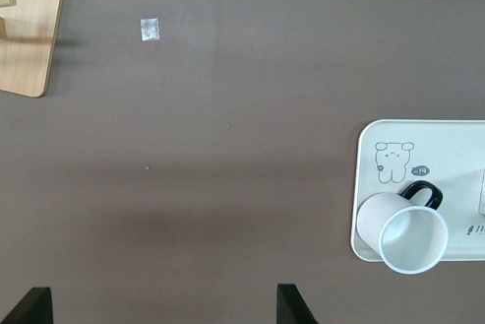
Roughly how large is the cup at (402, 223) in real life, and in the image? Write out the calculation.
Real size ≈ 11.0 cm
Edge pixels: (393, 193), (418, 272)
Size in pixels = √((418 − 393)² + (272 − 193)²) = 83 px
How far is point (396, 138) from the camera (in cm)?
56.6
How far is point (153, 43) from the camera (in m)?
0.535
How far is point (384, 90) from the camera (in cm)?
55.6
